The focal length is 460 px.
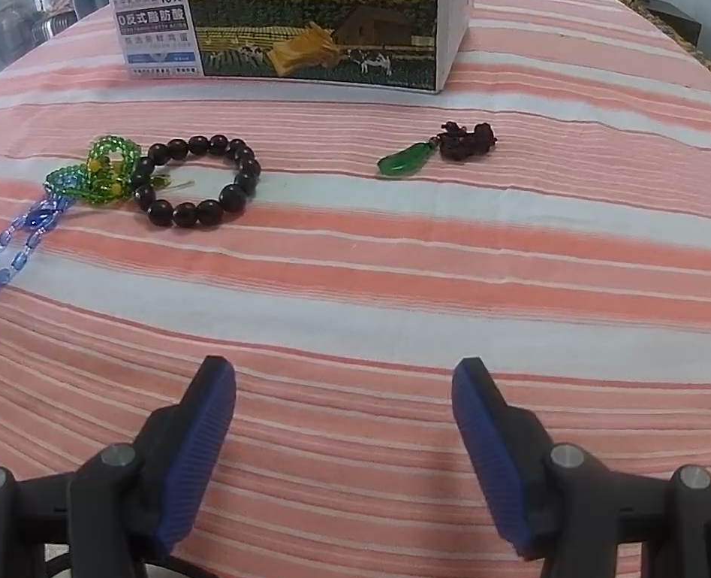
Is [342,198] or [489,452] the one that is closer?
[489,452]

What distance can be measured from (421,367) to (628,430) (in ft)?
0.255

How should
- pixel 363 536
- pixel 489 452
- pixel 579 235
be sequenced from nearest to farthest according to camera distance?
pixel 489 452 < pixel 363 536 < pixel 579 235

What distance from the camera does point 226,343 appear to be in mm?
165

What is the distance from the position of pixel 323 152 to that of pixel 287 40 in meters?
0.112

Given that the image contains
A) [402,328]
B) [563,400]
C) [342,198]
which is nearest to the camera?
[563,400]

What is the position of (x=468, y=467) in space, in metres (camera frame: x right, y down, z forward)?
(0.035, 0.055, 0.131)

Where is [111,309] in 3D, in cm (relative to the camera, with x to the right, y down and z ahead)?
(-10.2, 1.1, 17.5)

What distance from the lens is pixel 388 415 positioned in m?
0.145

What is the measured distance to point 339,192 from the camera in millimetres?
223

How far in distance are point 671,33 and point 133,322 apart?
203.0 cm

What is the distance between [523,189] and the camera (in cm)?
22.0

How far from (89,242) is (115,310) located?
54 millimetres

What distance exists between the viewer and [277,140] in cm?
25.8

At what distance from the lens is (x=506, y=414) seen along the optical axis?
0.093m

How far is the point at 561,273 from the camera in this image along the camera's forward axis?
0.596 feet

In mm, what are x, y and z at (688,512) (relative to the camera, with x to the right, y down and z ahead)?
(58, 41, 58)

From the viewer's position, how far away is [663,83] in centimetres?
31.4

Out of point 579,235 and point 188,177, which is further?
point 188,177

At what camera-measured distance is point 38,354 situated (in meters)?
0.159

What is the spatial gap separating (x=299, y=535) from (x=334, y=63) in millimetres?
288

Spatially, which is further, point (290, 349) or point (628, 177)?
point (628, 177)

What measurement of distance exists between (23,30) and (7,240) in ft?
8.218
